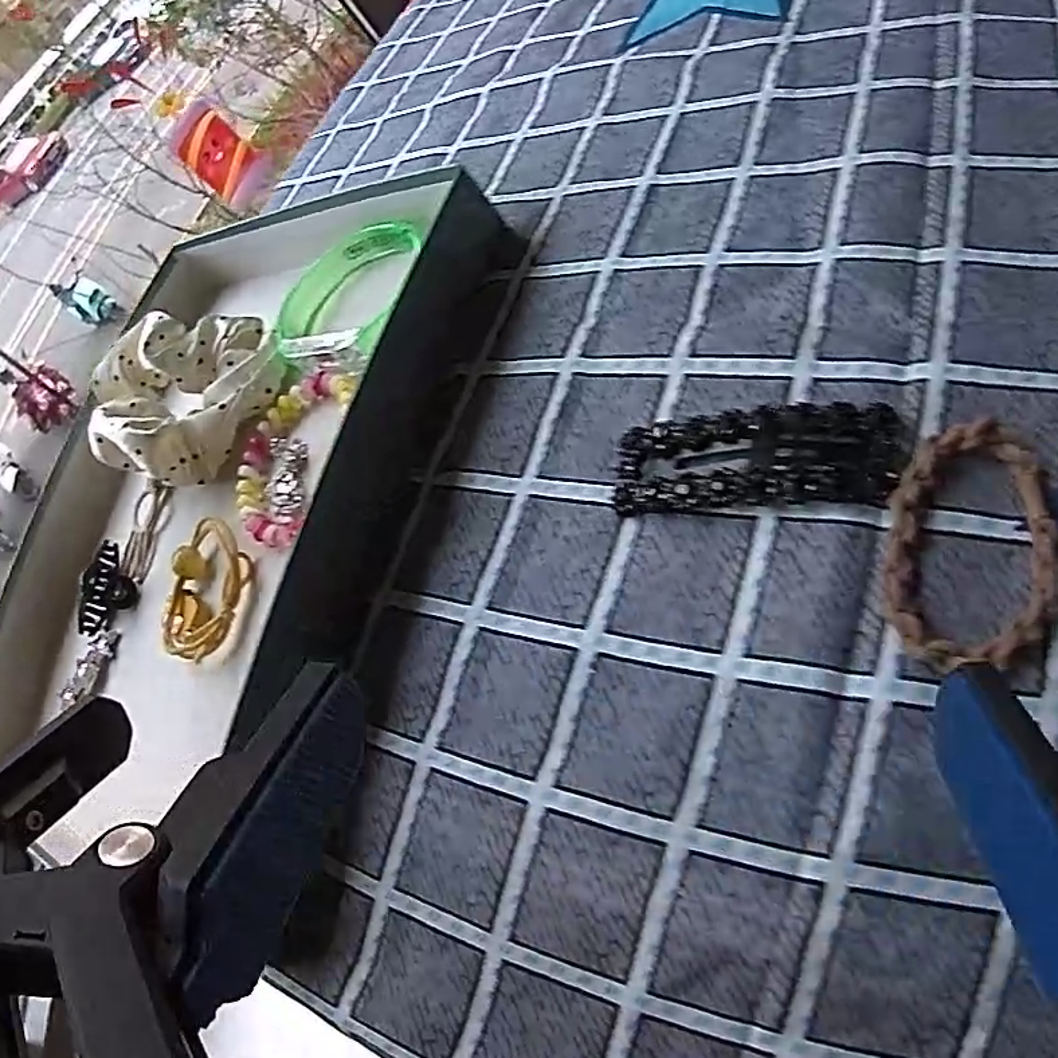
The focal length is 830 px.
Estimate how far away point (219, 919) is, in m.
0.067
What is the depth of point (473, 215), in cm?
30.4
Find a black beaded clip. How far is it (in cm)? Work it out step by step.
Pixel: (804, 451)
Edge pixels: (753, 409), (759, 507)
Span in pixels = sqrt((759 - 753)^2 + (507 - 409)^2) = 98 px
Physical span ≈ 2.7 cm
Depth = focal length * physical span / span in pixels = 830 * 2.7 / 98 = 22.9 cm
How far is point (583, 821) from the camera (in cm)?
19.3
